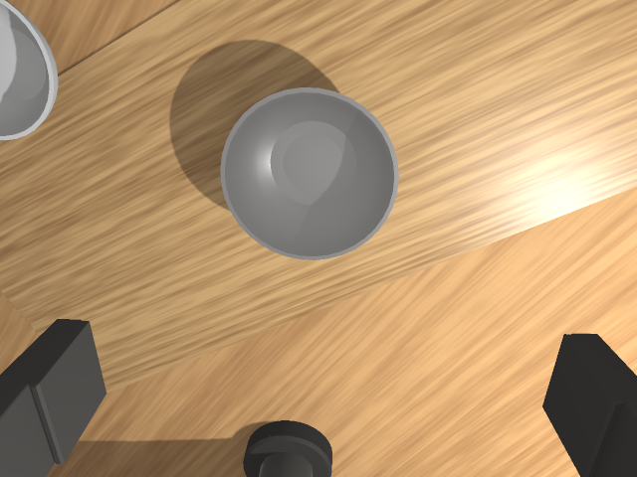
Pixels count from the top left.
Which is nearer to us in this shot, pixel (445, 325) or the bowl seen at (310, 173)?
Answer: The bowl seen at (310, 173) is closest.
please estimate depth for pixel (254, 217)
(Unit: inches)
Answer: It's about 13.3 in away.
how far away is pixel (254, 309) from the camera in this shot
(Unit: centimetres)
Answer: Estimated at 40.8 cm.
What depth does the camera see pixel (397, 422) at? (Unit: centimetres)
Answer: Somewhere near 45.4 cm.
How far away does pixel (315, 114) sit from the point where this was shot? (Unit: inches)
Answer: Maybe 12.8 in.
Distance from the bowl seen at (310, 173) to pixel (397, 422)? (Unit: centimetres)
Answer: My estimate is 26.8 cm.
